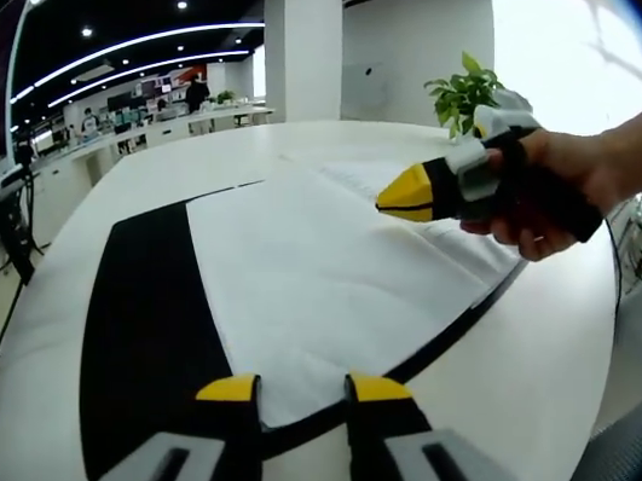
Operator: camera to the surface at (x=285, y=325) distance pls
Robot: 14.7 cm
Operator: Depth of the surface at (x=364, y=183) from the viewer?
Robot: 33.2 cm
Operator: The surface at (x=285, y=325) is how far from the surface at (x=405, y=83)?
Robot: 318.5 cm
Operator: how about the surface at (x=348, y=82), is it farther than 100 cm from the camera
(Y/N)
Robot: Y
